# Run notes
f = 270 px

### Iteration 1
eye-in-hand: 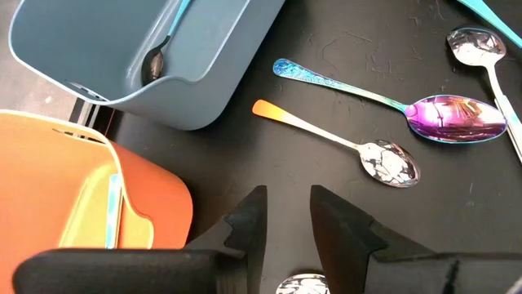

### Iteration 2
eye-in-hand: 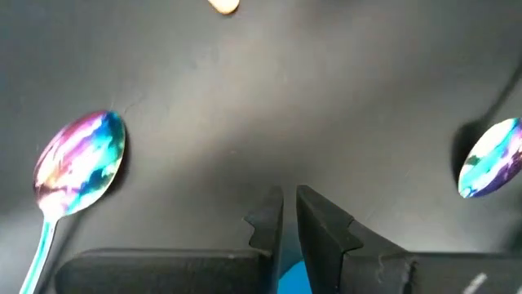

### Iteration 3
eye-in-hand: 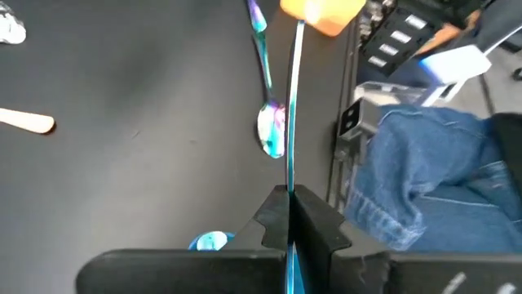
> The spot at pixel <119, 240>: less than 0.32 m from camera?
Yes.
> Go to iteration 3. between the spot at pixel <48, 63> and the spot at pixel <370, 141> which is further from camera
spot at pixel <370, 141>
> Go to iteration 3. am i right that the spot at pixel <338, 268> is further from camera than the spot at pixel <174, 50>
No.
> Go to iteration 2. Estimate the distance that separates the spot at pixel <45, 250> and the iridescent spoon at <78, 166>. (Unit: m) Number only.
0.061
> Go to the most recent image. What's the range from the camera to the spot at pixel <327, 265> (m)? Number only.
0.061
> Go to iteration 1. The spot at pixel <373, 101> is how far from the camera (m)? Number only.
0.251
